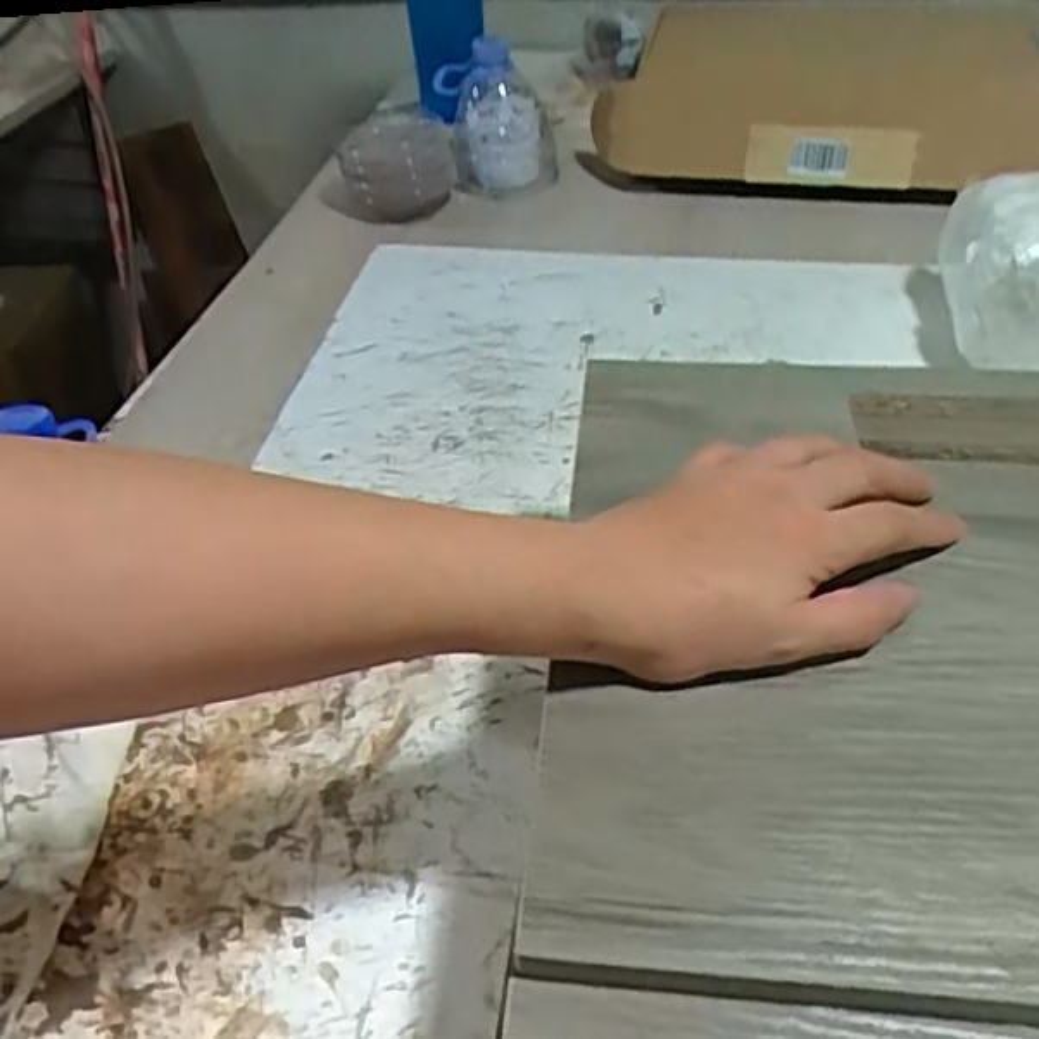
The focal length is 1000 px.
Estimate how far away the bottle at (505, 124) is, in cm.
83.7
